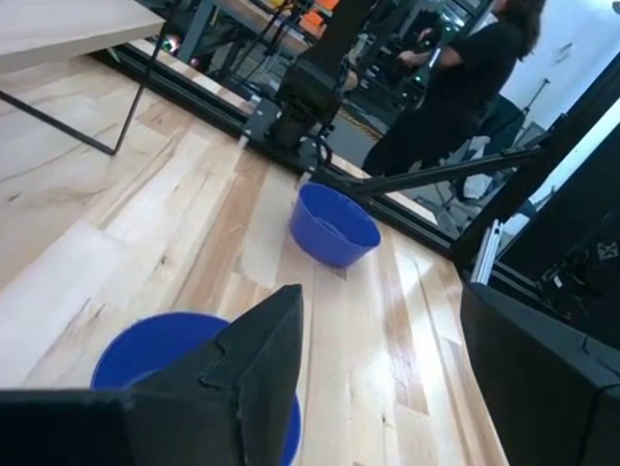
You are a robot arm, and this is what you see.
Only counting the approach direction, the blue bowl at pixel (x=325, y=241) is forward of the fingertip plane by 0.38 m.
Seen from the wrist camera, the blue bowl at pixel (x=325, y=241) is offset from the fingertips by 0.04 m to the left.
